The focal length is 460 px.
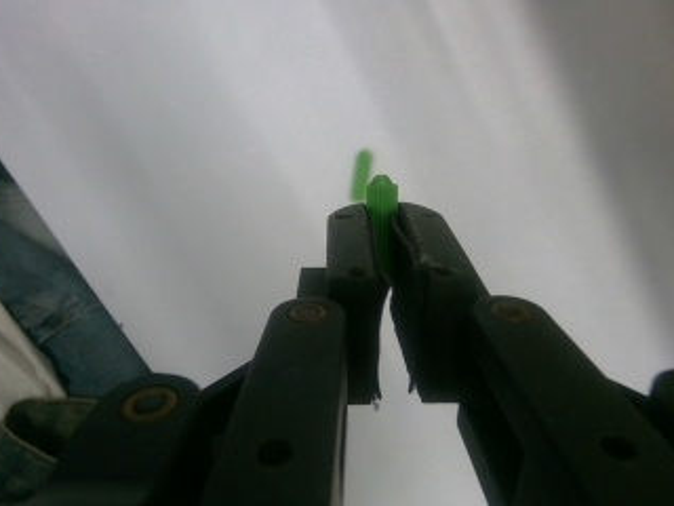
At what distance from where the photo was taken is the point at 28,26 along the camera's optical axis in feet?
0.74

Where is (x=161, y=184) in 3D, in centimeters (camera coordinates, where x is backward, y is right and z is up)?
(-24.1, -9.2, 3.6)

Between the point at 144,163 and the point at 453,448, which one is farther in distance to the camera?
the point at 453,448

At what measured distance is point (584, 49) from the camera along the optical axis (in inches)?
8.70

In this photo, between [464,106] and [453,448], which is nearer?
[464,106]

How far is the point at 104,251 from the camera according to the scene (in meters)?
0.25

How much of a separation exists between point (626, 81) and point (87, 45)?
26.8 centimetres

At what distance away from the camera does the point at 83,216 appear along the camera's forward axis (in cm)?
24.6

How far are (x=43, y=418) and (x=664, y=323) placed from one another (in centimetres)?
42.8

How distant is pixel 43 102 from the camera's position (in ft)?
0.77

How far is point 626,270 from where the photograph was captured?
24.5 cm

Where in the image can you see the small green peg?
(382, 201)

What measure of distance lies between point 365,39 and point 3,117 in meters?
0.19

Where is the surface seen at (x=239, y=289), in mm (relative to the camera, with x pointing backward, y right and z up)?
(-253, -54, -20)

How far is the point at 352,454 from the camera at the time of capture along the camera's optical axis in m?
0.28

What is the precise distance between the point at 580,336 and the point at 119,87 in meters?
0.28

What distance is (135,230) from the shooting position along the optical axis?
9.72 inches

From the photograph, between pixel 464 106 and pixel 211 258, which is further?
pixel 211 258
